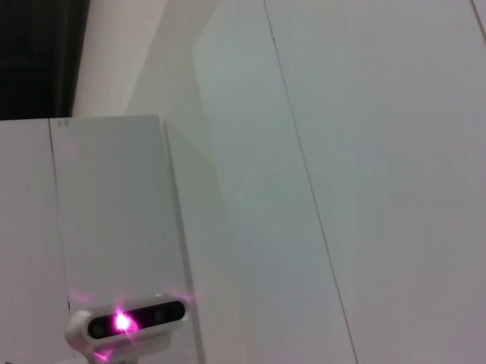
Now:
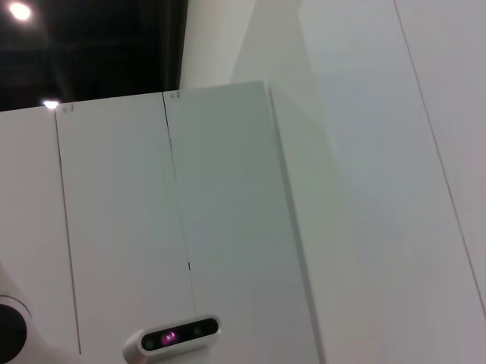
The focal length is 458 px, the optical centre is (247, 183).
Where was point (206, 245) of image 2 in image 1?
[88, 282]
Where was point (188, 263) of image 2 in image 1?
[68, 303]
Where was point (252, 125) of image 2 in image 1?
[145, 158]
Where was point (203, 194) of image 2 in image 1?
[89, 228]
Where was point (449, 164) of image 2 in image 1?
[322, 205]
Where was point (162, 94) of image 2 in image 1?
[49, 121]
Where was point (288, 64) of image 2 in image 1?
[183, 101]
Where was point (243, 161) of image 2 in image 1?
[134, 194]
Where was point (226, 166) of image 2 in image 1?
[116, 199]
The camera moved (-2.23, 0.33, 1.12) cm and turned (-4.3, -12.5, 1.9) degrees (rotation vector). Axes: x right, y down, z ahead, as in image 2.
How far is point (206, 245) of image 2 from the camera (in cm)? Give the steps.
Match in image 1: (88, 282)
Lens distortion: small
Corrected for the turn = (88, 282) rotated by (4.3, 12.5, -1.9) degrees = (198, 246)
Disparity in x = 198 - 206 = -8 px, too small to triangulate
Depth: about 138.8 cm
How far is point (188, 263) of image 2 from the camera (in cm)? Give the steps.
Match in image 1: (68, 303)
Lens distortion: small
Corrected for the turn = (68, 303) rotated by (4.3, 12.5, -1.9) degrees = (181, 265)
Disparity in x = 181 - 188 = -7 px, too small to triangulate
Depth: about 136.8 cm
